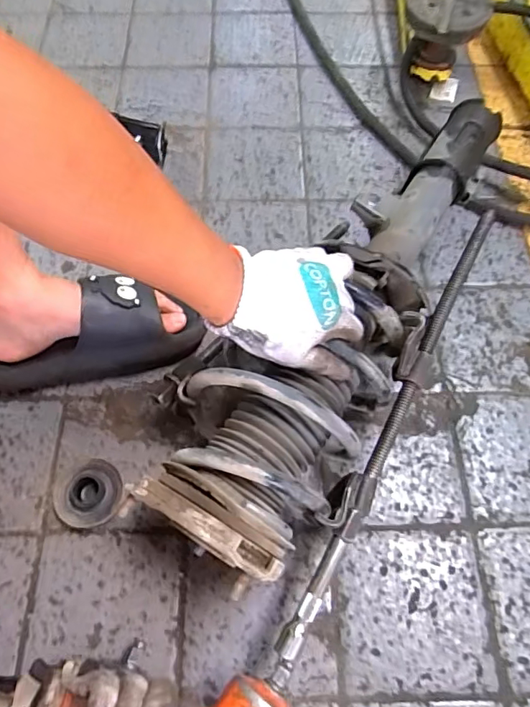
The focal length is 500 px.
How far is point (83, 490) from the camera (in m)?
0.540
